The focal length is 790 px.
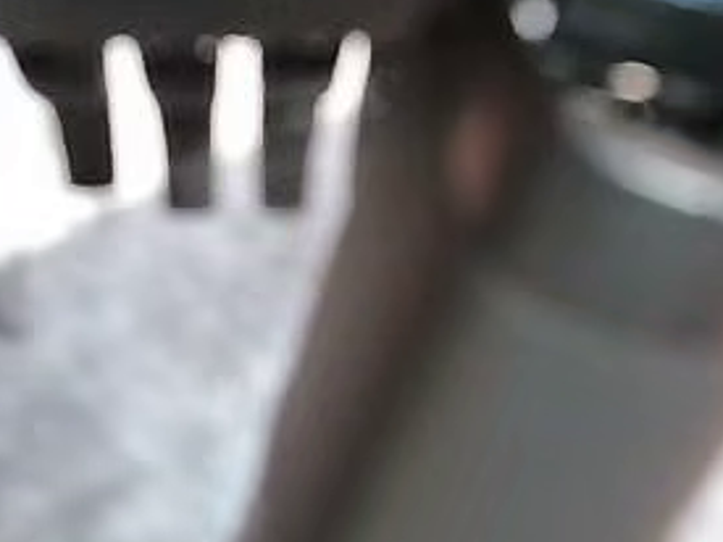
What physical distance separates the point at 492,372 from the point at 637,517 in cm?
1.9

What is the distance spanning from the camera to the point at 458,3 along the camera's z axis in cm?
6.1

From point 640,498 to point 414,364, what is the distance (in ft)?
0.068

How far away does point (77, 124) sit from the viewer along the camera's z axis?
13.8cm

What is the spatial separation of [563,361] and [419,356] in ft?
0.036

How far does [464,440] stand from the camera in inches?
2.60

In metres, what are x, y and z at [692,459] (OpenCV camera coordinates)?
(0.025, 0.014, 0.066)

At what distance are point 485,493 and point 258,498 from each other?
3.3cm

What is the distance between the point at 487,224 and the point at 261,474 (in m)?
0.048

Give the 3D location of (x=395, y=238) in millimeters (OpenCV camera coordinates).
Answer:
(3, -3, 64)

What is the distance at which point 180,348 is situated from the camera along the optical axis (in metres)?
0.515

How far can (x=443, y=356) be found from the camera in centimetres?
6.3

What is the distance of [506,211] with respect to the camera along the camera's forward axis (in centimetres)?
5.7

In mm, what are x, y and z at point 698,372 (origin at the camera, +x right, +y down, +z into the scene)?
(23, 7, 59)

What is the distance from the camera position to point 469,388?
0.063 meters

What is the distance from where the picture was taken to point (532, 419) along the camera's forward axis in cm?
6.3

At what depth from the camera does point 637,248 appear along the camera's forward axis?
0.054m

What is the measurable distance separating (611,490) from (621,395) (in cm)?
1.1
